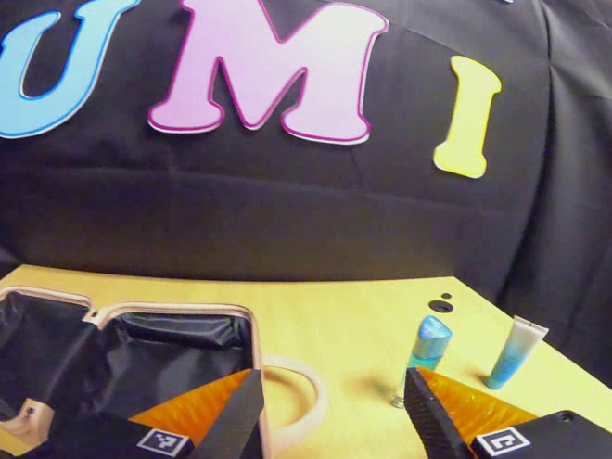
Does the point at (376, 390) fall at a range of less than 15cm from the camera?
No.
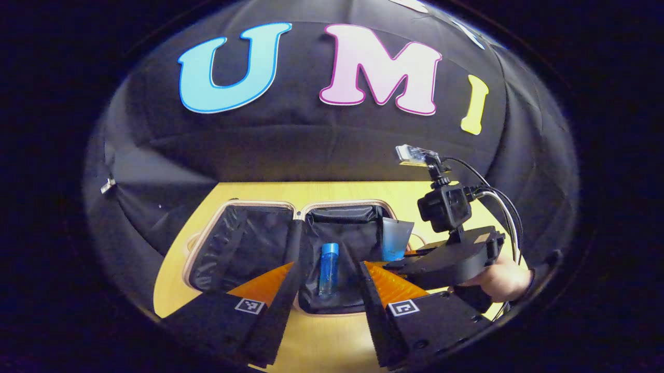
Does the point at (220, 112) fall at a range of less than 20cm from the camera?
No.
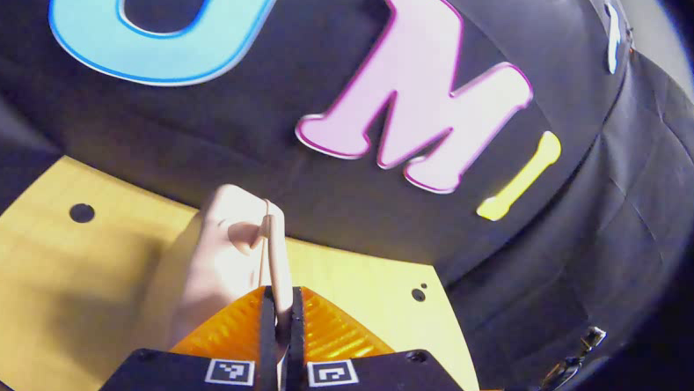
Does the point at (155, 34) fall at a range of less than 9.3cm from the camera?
No.
